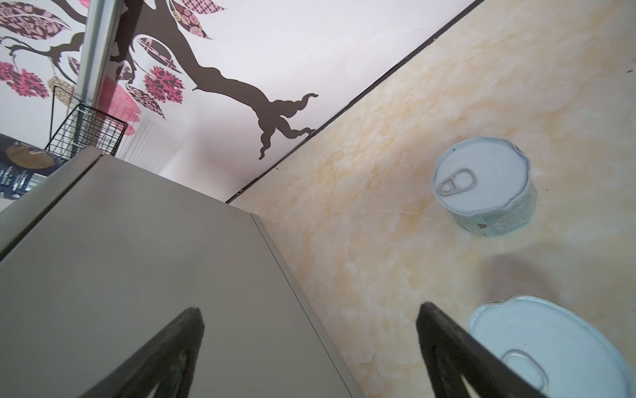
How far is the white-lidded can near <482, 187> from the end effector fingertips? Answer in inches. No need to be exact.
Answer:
8
